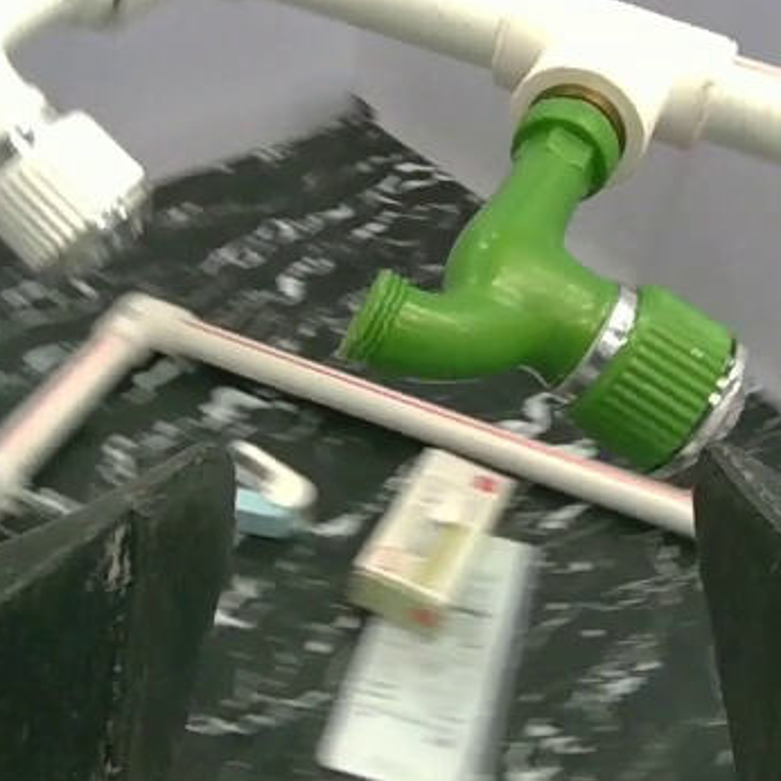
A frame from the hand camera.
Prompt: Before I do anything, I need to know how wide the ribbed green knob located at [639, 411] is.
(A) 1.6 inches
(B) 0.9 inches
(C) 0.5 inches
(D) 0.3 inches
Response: B

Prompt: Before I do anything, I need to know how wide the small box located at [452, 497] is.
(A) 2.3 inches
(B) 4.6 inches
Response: A

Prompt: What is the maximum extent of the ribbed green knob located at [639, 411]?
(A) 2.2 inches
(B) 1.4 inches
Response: B

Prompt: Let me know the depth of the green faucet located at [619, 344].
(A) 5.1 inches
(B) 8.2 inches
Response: B

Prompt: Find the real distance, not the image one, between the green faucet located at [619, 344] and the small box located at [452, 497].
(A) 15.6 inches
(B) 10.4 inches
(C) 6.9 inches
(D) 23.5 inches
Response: A

